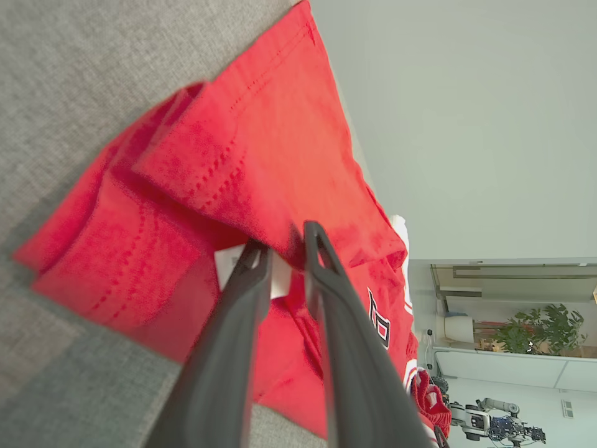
Estimate how far from the lens the plant @ (x=539, y=336) is. [cm]
Answer: 376.4 centimeters.
Estimate how far from the lens the spot at (x=66, y=56) is. [cm]
Answer: 6.8 centimeters.
Estimate how far from the lens the spot at (x=331, y=200) is. [cm]
Answer: 20.3 centimeters.
Estimate how far from the lens the spot at (x=560, y=407) is. [cm]
Answer: 273.1 centimeters.
Estimate how far from the lens the spot at (x=101, y=229) is. [cm]
Answer: 7.5 centimeters.
